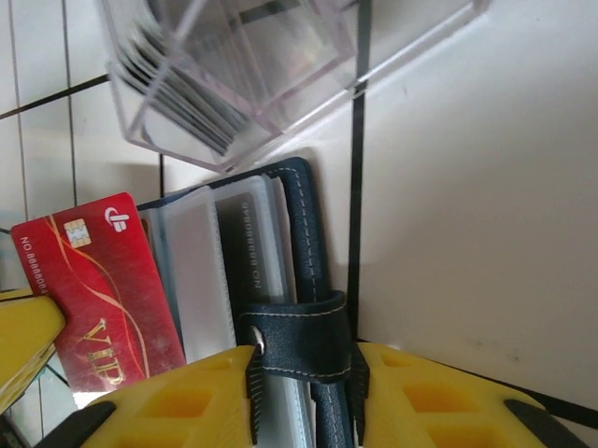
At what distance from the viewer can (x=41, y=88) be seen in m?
0.248

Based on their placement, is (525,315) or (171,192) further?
(171,192)

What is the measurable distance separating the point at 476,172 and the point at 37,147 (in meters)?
0.294

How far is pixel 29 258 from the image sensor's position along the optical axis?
0.508 feet

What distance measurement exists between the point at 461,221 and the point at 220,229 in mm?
72

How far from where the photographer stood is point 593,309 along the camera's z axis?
0.240ft

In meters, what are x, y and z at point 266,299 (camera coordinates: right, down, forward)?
(-0.010, 0.021, 0.112)

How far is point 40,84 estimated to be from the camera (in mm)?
249

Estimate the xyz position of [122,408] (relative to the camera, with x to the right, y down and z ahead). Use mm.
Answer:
(-30, 31, 62)

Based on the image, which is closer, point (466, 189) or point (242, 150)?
point (466, 189)

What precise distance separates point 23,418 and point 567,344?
45.0 centimetres

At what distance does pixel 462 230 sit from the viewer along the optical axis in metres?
0.087

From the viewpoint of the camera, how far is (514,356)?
0.083 metres

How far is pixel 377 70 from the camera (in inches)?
3.83

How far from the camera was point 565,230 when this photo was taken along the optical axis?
0.245ft

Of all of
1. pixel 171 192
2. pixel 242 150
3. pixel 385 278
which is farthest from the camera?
pixel 171 192

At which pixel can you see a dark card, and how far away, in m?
(249, 253), 0.114 m

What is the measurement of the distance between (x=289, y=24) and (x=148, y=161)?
0.096 m
